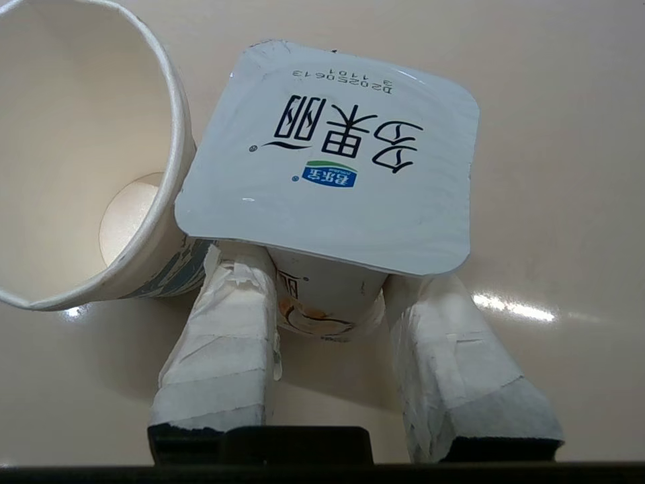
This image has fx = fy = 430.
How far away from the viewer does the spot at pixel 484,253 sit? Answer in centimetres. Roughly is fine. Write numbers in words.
Nineteen centimetres

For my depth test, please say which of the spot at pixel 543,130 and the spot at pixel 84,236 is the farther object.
The spot at pixel 543,130

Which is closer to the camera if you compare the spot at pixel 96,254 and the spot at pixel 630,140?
The spot at pixel 96,254

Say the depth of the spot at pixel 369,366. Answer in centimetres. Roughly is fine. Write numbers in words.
Seventeen centimetres

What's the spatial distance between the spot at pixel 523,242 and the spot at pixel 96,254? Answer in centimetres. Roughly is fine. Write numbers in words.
Seventeen centimetres

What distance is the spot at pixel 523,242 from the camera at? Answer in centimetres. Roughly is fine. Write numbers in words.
Nineteen centimetres

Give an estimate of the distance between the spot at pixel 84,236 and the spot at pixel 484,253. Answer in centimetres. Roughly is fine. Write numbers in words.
Sixteen centimetres

